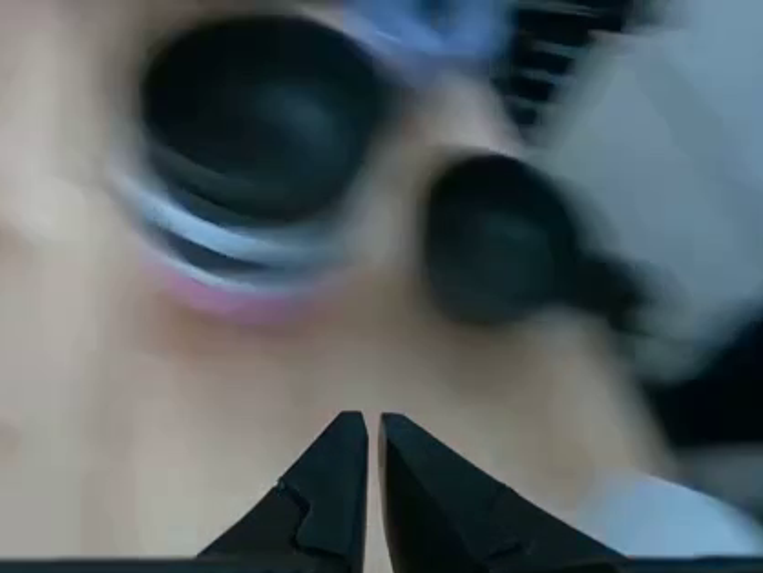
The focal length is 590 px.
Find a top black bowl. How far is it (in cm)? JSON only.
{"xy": [263, 88], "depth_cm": 37.1}
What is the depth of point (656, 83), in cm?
184.1
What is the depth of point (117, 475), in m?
0.350
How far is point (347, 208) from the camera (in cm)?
32.7
